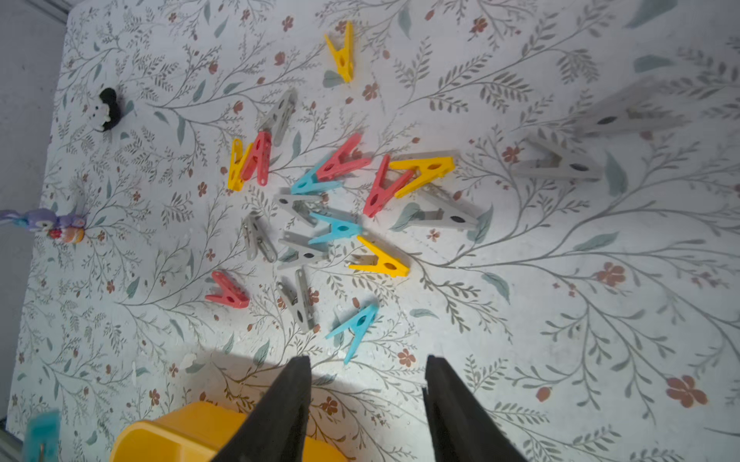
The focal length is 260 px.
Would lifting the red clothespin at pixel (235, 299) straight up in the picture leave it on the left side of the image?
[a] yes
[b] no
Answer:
[a]
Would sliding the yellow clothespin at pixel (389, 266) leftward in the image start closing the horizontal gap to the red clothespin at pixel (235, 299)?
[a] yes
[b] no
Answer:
[a]
